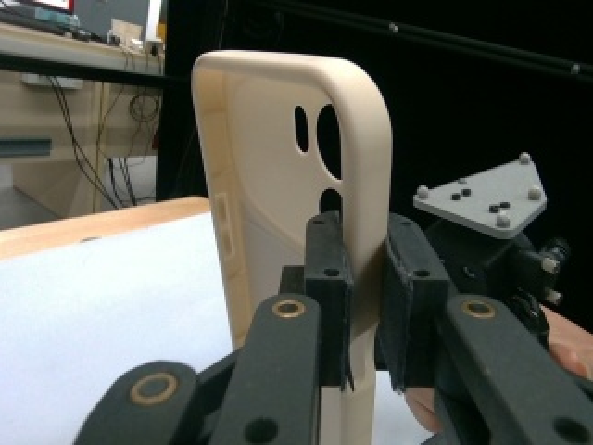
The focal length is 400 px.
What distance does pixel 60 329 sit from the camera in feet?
1.114

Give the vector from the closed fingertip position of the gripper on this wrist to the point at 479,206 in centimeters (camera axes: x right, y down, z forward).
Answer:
(6.6, -1.4, 6.3)

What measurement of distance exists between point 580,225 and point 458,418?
1219 millimetres

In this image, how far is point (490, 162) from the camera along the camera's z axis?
111.9cm

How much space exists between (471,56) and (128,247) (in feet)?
3.376

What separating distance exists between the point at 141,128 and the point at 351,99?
1823mm

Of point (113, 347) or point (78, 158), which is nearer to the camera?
point (113, 347)

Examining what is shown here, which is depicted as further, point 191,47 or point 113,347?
point 191,47

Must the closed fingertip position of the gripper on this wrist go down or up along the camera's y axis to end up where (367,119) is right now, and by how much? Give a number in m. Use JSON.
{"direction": "up", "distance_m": 0.030}

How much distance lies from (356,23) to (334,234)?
51.11 inches

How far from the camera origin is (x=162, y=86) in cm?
135.0

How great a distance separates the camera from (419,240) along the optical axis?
9.3 centimetres

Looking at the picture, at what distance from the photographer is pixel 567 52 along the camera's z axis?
3.169ft

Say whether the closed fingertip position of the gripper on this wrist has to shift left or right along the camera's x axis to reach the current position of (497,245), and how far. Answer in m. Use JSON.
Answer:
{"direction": "right", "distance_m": 0.072}

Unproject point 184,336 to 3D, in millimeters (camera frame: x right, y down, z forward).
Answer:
(-100, 102, 366)

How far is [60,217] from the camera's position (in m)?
1.805

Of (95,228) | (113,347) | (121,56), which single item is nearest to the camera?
(113,347)

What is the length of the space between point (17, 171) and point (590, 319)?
2.323m

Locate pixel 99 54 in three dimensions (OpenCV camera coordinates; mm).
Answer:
(-691, -591, 1445)

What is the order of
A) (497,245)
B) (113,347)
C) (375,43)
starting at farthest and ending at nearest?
1. (375,43)
2. (113,347)
3. (497,245)

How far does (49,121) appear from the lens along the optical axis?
142.3cm

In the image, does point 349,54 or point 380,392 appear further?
point 349,54

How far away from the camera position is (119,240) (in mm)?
493

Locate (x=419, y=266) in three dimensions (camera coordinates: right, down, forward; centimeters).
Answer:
(2.5, 0.9, 8.1)

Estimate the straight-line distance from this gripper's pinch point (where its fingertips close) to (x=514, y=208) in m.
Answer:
0.098

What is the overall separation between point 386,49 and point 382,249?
1.272m

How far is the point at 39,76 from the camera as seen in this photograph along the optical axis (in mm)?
1315
